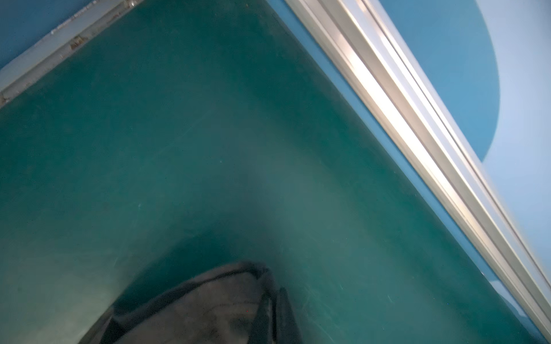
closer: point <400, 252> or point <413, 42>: point <413, 42>
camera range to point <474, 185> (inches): 7.8
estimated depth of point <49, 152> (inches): 5.1
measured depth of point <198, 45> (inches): 6.8
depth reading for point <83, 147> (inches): 5.3
